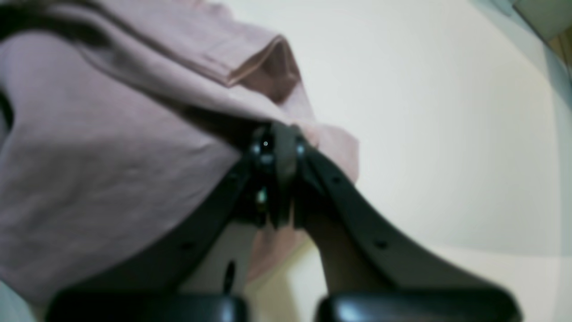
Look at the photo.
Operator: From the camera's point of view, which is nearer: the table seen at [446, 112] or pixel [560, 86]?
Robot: the table seen at [446, 112]
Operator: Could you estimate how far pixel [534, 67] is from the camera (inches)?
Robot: 15 in
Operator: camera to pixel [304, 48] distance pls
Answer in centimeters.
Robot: 22 cm
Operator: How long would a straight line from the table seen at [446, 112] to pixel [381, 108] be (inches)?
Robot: 4 in
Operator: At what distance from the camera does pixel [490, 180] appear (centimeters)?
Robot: 27 cm
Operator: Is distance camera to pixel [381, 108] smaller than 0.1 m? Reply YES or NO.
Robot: NO
